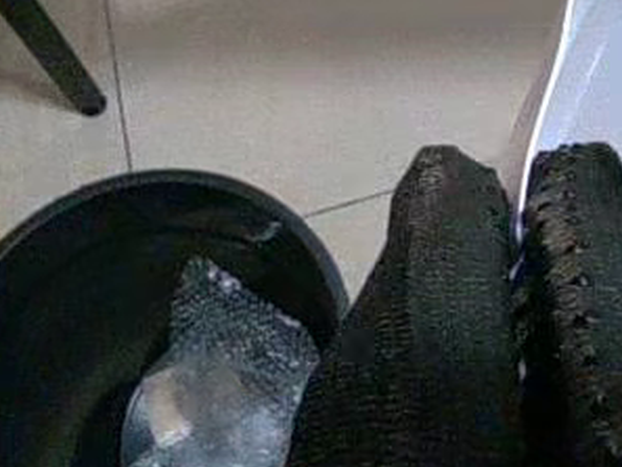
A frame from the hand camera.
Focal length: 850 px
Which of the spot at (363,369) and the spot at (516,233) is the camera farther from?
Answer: The spot at (516,233).
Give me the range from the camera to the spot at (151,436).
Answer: 28.6 inches.
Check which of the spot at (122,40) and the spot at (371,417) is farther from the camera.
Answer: The spot at (122,40).
